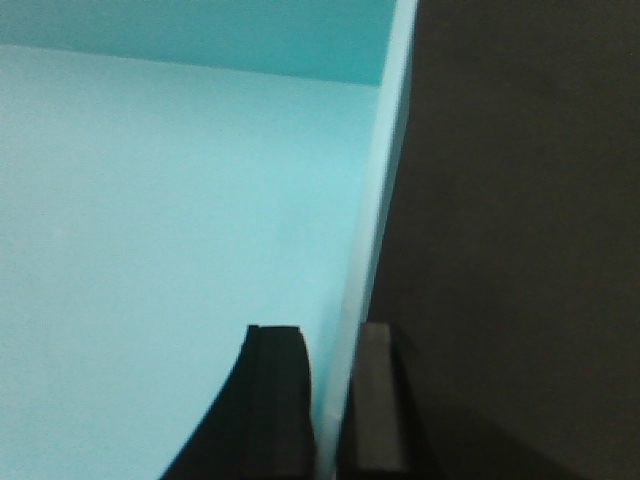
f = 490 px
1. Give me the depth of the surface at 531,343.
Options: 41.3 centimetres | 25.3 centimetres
41.3 centimetres
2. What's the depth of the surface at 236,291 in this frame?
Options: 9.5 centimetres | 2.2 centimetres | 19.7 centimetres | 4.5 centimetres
19.7 centimetres
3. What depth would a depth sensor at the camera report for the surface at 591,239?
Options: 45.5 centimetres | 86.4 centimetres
45.5 centimetres
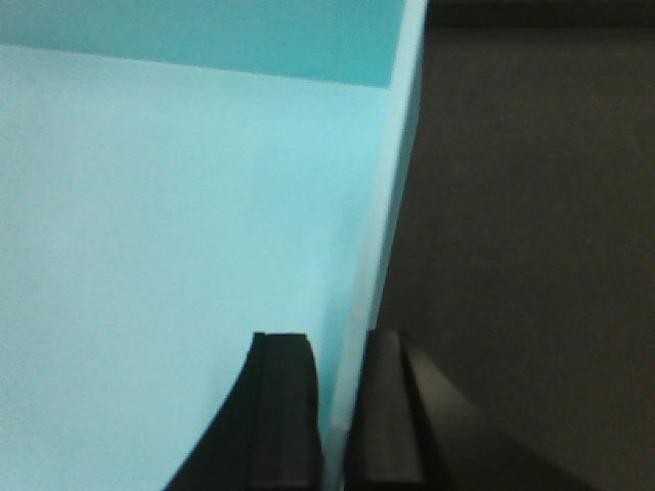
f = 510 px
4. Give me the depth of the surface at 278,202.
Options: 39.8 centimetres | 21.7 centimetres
21.7 centimetres
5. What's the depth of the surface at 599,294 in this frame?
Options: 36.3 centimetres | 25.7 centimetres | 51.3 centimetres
51.3 centimetres
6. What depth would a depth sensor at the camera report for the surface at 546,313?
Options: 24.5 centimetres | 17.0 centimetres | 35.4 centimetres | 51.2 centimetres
51.2 centimetres
